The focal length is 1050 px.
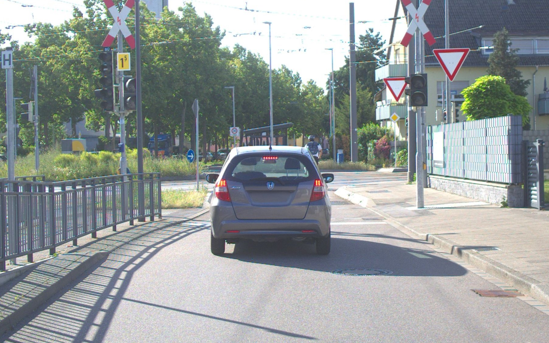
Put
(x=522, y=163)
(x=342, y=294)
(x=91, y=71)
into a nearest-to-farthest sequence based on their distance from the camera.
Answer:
(x=342, y=294) < (x=522, y=163) < (x=91, y=71)

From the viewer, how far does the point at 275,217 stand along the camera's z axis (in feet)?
44.9

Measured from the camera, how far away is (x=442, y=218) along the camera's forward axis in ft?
69.1

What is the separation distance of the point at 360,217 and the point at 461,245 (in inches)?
312

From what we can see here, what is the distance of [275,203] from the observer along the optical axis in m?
13.7

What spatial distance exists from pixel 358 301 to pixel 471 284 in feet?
6.31

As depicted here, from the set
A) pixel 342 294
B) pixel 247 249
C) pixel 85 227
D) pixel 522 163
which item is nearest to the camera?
pixel 342 294

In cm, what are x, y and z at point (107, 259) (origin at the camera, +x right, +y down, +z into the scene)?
(-219, 116, 1373)

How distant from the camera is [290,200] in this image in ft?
45.1

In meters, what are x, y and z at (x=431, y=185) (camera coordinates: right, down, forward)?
(4.70, 0.41, 31.29)

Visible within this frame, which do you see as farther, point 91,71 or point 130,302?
point 91,71

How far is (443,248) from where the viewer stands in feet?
52.0

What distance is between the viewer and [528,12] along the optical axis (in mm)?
70673

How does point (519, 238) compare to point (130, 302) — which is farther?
point (519, 238)

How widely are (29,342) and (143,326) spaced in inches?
42.4

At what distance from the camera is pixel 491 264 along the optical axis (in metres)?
12.9

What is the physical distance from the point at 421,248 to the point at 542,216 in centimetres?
468

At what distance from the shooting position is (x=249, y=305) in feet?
33.3

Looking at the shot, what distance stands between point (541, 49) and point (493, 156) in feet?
150

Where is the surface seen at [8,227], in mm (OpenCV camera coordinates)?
(-2822, 590, 11070)

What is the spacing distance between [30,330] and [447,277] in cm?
555

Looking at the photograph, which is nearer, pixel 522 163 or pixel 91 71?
pixel 522 163

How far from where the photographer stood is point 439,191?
29309mm
